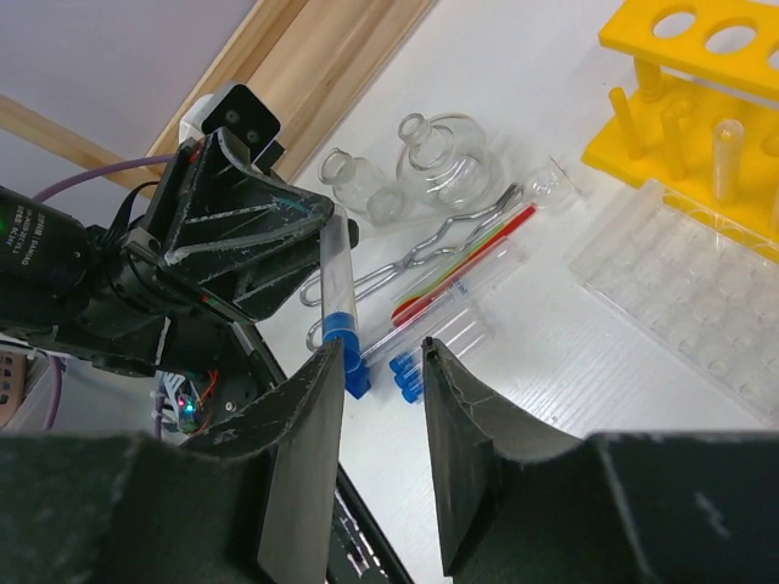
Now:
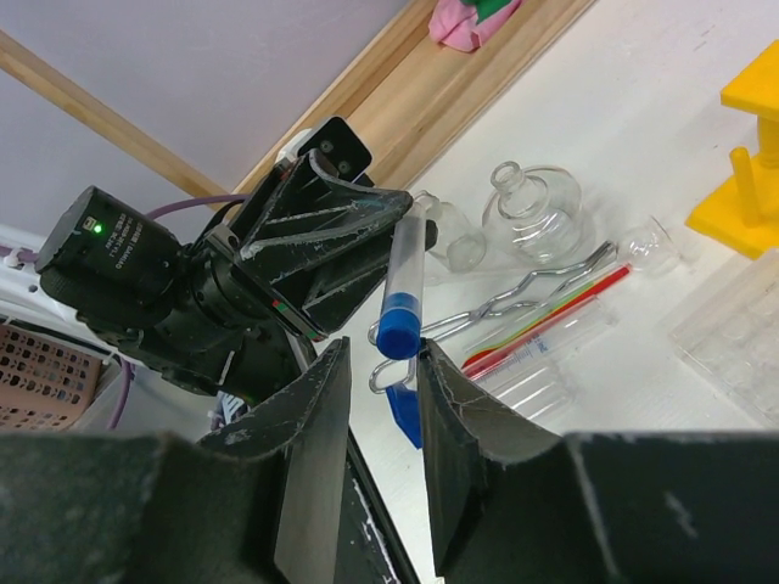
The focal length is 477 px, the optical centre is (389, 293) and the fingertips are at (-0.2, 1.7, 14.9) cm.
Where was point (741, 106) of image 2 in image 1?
[618, 47]
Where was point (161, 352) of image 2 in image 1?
[80, 341]
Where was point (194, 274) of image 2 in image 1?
[108, 263]
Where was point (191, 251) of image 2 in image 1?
[103, 242]
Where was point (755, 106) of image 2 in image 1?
[629, 47]
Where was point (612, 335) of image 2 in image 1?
[524, 271]
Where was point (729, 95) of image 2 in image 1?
[606, 37]
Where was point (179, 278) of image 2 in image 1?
[93, 268]
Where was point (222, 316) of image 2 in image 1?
[145, 305]
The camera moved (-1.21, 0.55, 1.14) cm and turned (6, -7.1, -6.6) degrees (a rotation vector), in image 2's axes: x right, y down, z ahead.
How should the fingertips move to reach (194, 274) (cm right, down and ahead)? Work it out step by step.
In image 1: (108, 263)
Lens distortion: small, but there's too little parallax to triangulate reliably
Depth ≈ 27.7 cm
Right of the camera = (x - centre x) * depth / focal length = (194 - 389) * 27.7 / 477 = -11.3 cm
Down from the camera = (y - centre y) * depth / focal length = (274 - 293) * 27.7 / 477 = -1.1 cm
From the fingertips = (right, down, depth) - fingertips = (-11.3, -1.1, 27.7) - (-0.2, 1.7, 14.9) = (-11.1, -2.8, 12.8) cm
Between the fingers? no
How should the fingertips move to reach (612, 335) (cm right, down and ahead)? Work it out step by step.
In image 1: (524, 271)
Lens distortion: small, but there's too little parallax to triangulate reliably
Depth ≈ 32.8 cm
Right of the camera ≈ 15.5 cm
Down from the camera ≈ 2.9 cm
From the fingertips = (right, down, depth) - fingertips = (15.5, 2.9, 32.8) - (-0.2, 1.7, 14.9) = (15.7, 1.2, 17.9) cm
Between the fingers? no
